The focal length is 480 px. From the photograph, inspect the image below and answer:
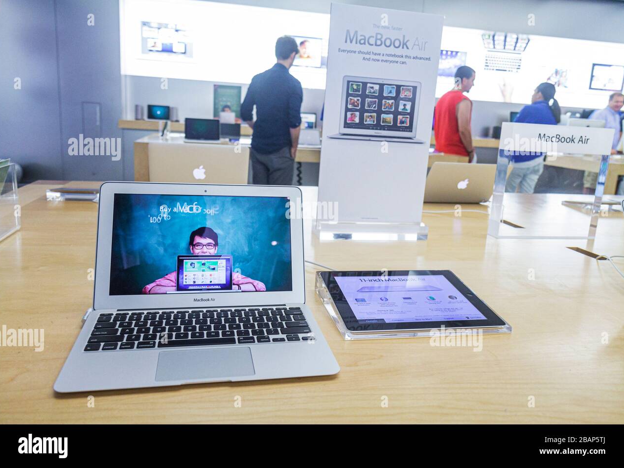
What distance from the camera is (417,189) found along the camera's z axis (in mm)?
1566

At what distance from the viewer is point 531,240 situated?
5.13ft

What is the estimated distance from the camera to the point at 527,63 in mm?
6322

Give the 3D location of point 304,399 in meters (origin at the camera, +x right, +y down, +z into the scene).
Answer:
(-0.01, 0.22, 0.63)

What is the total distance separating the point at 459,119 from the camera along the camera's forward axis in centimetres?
338

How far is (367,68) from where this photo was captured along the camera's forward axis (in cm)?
143

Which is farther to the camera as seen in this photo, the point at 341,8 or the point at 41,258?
the point at 341,8

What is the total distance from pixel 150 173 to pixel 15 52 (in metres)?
4.40

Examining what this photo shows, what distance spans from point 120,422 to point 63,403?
9cm

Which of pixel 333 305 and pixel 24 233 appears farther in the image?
pixel 24 233

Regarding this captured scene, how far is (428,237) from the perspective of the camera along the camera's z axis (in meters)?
1.54

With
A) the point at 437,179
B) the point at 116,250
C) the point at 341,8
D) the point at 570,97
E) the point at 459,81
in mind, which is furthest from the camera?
the point at 570,97

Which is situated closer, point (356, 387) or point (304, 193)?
point (356, 387)

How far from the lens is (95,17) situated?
208 inches

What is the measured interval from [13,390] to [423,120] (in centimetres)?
128

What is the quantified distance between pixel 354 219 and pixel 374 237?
0.10 metres

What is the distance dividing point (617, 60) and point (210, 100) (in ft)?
18.3

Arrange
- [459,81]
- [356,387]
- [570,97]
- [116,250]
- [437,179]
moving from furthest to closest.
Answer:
[570,97] > [459,81] > [437,179] > [116,250] > [356,387]

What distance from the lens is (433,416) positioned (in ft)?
2.02

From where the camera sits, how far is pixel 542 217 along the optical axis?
1.88 meters

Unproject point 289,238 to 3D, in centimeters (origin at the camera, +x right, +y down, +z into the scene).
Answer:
(-4, 1, 89)

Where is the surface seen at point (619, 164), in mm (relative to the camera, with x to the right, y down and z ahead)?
(2295, -520, 3554)

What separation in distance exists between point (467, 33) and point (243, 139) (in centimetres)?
339
